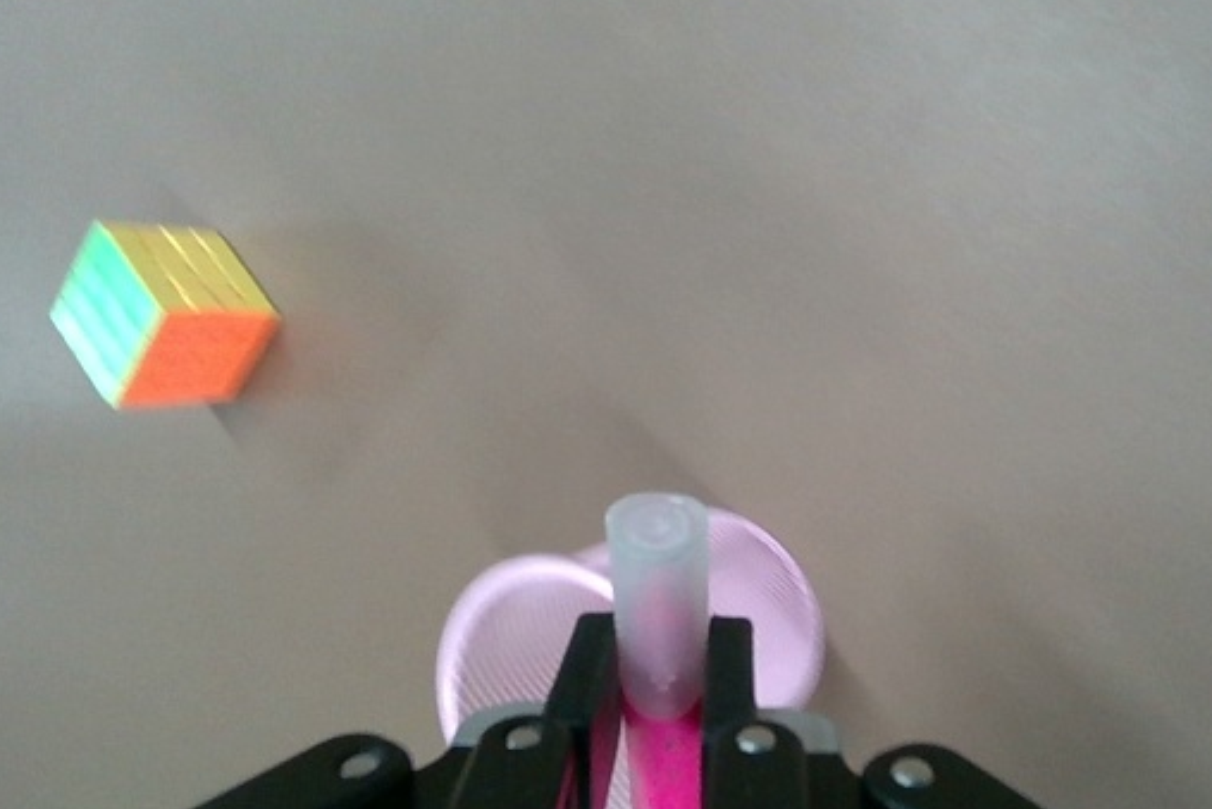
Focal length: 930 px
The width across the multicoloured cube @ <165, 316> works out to 0.10 m.
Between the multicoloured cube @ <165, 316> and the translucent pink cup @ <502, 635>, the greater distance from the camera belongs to the multicoloured cube.
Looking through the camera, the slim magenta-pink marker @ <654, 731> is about 0.15 m away.
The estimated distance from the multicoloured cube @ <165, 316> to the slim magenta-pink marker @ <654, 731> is 0.34 m.
